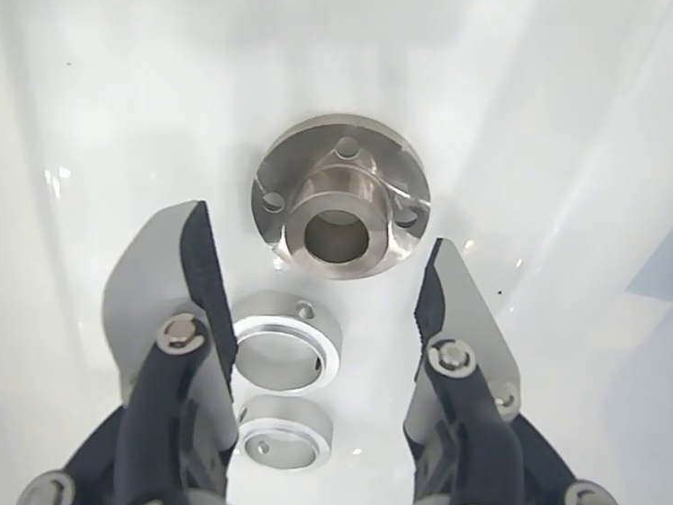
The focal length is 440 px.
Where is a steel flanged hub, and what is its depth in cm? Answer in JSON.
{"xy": [340, 210], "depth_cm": 11.9}
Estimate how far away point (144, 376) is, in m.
0.078
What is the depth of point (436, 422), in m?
0.081
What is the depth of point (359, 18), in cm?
11.2
